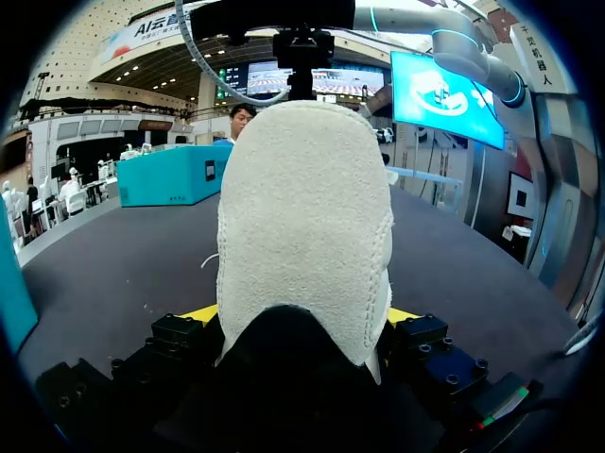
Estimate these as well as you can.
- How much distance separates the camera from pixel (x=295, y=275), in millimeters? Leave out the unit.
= 63
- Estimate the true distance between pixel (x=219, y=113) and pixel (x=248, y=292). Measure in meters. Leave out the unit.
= 7.369
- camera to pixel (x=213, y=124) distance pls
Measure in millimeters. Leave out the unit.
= 5733
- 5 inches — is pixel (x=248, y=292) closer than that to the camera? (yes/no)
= Yes.
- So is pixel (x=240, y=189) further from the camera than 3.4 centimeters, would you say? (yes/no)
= Yes.
